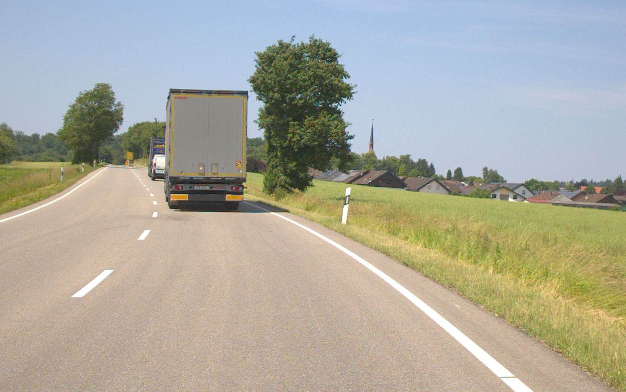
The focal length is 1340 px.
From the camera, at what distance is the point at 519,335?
12324mm

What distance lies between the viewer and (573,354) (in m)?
11.1

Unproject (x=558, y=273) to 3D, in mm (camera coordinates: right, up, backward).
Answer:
(3779, -1189, -20623)

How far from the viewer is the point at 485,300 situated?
599 inches

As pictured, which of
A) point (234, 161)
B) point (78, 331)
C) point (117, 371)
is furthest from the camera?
point (234, 161)

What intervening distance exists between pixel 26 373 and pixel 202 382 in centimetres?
143

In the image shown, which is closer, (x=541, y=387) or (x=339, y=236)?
(x=541, y=387)

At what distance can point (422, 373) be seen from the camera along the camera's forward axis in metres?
10.1

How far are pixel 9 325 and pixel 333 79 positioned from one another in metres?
65.2

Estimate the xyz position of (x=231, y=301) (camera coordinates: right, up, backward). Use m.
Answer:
(-0.92, -1.18, -15.17)

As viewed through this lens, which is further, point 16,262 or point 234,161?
point 234,161

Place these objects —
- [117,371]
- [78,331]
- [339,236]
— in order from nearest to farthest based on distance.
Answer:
[117,371] → [78,331] → [339,236]

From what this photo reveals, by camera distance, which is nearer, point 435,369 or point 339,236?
point 435,369

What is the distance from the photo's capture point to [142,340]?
1170 cm

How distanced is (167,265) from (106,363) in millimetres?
10026

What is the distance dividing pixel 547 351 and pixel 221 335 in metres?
2.98

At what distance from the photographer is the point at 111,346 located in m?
11.4

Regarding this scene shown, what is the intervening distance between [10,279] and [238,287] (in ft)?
10.4

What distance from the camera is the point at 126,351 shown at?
11097 millimetres

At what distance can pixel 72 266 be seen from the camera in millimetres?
19971

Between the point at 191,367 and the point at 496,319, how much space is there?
423cm

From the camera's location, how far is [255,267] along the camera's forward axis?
19927 millimetres

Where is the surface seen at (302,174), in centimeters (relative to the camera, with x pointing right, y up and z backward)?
(-60, 126, -7893)
